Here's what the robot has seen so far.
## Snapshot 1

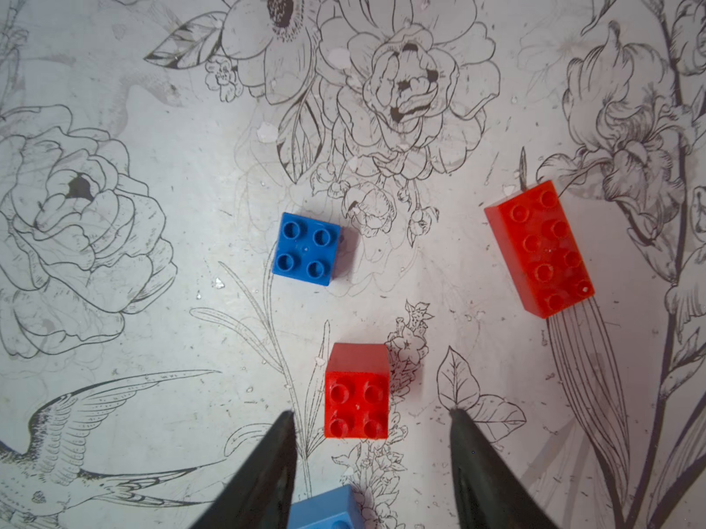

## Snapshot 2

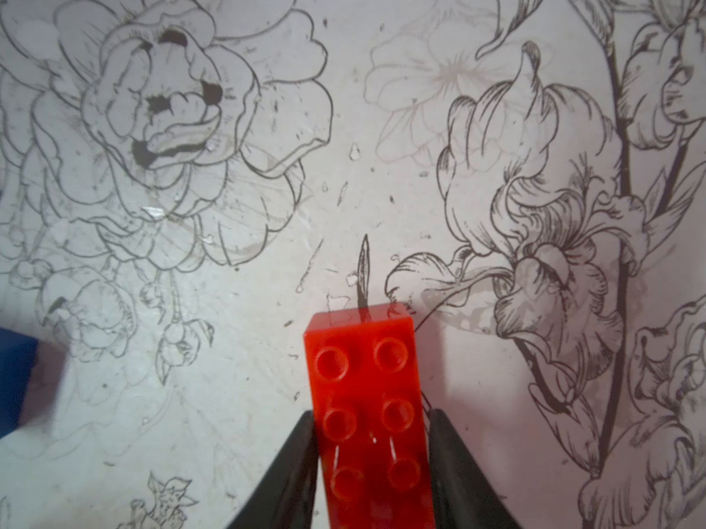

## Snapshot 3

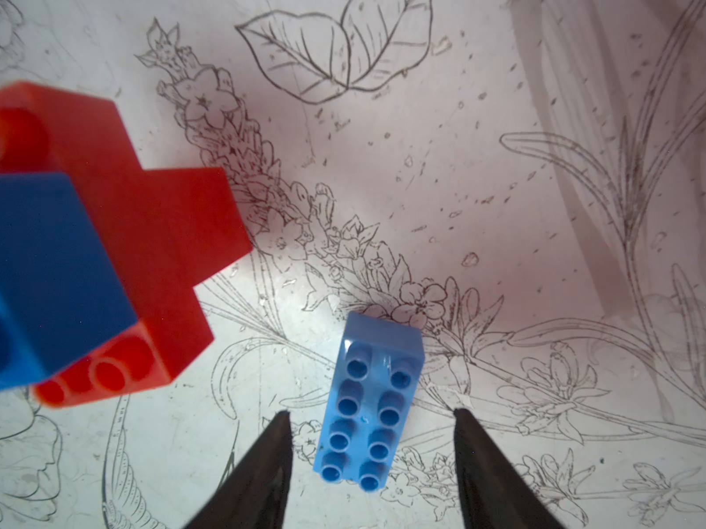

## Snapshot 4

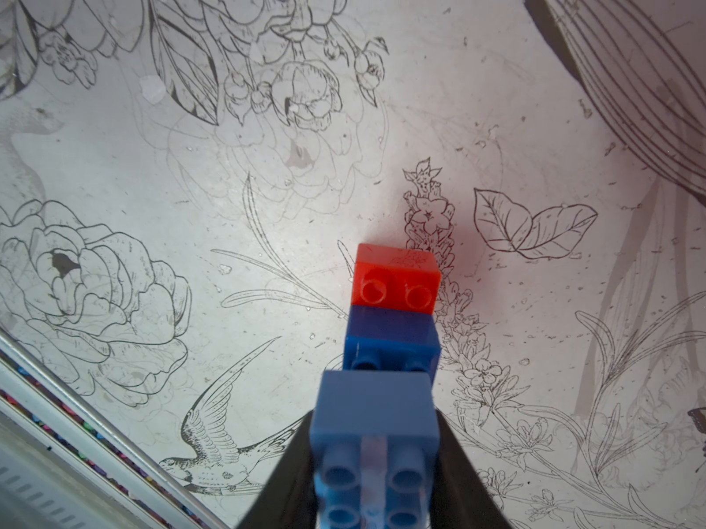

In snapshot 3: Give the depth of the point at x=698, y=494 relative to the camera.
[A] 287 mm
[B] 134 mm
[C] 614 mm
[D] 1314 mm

B

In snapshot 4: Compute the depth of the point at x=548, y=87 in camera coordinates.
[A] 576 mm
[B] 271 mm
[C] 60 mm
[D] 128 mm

D

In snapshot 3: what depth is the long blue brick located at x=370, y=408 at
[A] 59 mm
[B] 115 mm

B

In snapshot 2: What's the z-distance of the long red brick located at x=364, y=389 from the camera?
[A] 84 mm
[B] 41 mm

A

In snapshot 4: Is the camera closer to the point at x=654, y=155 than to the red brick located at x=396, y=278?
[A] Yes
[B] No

B

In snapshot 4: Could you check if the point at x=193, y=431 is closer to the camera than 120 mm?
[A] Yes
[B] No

B

